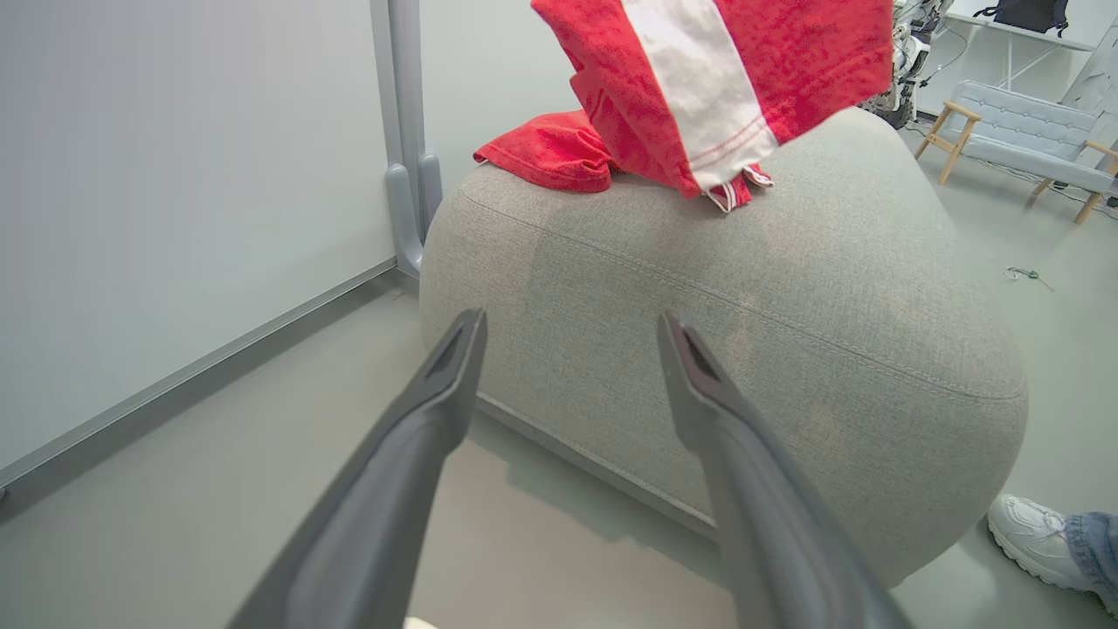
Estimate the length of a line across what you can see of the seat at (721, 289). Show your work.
Actual size ≈ 42.7 cm
Endpoints: (536, 186), (1018, 454)
Size in pixels = √((1018 − 536)² + (454 − 186)²) = 551 px
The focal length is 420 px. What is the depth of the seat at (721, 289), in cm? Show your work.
Depth = focal length × actual size ÷ size in pixels = 420 × 42.7 ÷ 551 = 32.5 cm
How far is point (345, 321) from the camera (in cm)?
69.5
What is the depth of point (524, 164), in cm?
40.5
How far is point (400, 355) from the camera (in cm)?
65.4
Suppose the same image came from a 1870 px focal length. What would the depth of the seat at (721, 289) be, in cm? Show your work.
Depth = focal length × actual size ÷ size in pixels = 1870 × 42.7 ÷ 551 = 144.9 cm
